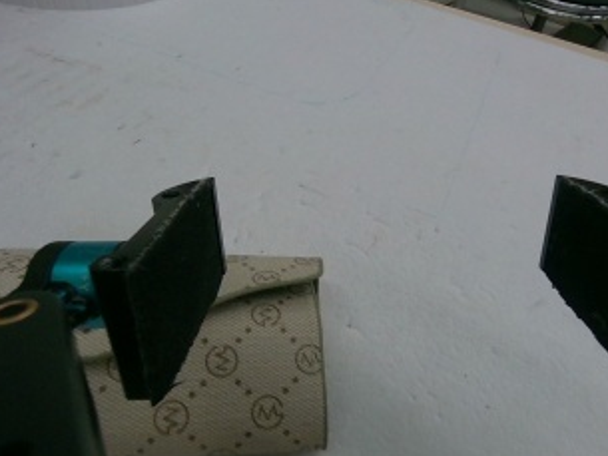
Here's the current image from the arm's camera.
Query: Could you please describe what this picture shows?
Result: The picture shows the black fingers of a gripper above a white surface, with a tan item covered in circled letters and dots lying at the lower left.
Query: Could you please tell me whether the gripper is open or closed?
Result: The gripper is open.
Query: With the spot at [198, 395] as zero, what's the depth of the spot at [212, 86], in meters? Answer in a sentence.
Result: The distance from the camera to the spot at [212, 86] minus the distance to the spot at [198, 395] comes out to 0.142 metres.
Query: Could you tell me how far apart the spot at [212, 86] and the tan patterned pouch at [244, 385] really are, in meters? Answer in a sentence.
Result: The distance from the spot at [212, 86] to the tan patterned pouch at [244, 385] is 0.191 metres.
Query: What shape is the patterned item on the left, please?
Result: The visible part of it looks roughly rectangular, with a flap along its upper part.
